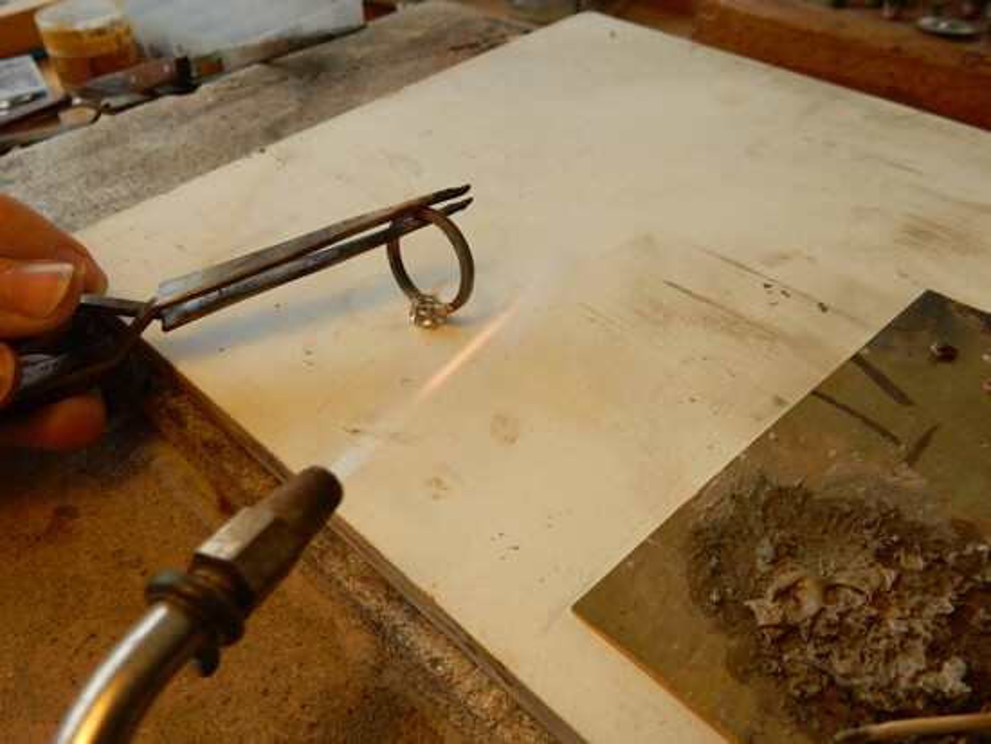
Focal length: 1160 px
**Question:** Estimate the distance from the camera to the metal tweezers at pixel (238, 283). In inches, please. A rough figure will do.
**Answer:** ~9in.

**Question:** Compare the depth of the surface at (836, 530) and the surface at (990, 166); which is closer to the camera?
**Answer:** The surface at (836, 530).

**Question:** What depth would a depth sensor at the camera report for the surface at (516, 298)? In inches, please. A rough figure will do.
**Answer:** ~10in.

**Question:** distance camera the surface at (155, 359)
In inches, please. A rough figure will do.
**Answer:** ~10in.

